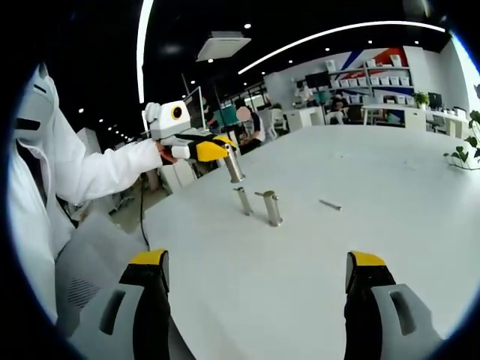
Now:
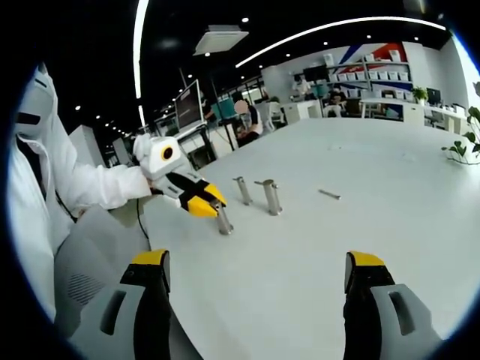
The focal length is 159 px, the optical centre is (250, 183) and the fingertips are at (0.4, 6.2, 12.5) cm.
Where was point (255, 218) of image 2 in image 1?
[255, 229]
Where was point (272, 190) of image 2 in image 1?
[273, 201]
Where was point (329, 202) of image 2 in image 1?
[330, 213]
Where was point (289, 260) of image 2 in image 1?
[289, 271]
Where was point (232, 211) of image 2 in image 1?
[232, 221]
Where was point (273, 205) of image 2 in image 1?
[273, 216]
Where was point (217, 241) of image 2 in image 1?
[217, 249]
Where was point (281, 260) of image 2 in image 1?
[281, 271]
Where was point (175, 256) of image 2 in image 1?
[174, 261]
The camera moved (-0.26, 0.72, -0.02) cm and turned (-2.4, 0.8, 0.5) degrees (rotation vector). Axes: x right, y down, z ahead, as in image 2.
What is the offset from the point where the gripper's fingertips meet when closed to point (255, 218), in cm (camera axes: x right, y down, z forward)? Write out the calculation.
In image 1: (255, 229)
Lens distortion: small
With the camera's turn undone = (255, 229) rotated by (2.4, -0.8, -0.5) degrees = (253, 222)
Disparity in y = 222 - 218 = 4 px, too small to triangulate
Depth ≈ 29.3 cm
Right of the camera ≈ 0.9 cm
Down from the camera ≈ 6.6 cm
Offset = (right, down, depth) - fingertips = (0.9, 6.6, 29.3) - (0.4, 6.2, 12.5) = (0.5, 0.4, 16.8) cm
Would the fingertips close on that exact spot? no
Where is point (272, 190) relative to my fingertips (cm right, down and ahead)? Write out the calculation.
In image 1: (273, 201)
Lens distortion: small
With the camera's turn undone = (273, 201) rotated by (2.4, -0.8, -0.5) degrees = (271, 194)
Disparity in y = 194 - 190 = 4 px, too small to triangulate
Depth ≈ 26.1 cm
Right of the camera = (x - centre x) · depth / focal length = (272 - 250) · 26.1 / 159 = 3.6 cm
Down from the camera = (y - centre y) · depth / focal length = (190 - 183) · 26.1 / 159 = 1.1 cm
Offset = (right, down, depth) - fingertips = (3.6, 1.1, 26.1) - (0.4, 6.2, 12.5) = (3.2, -5.1, 13.6) cm
Would the fingertips close on that exact spot? no
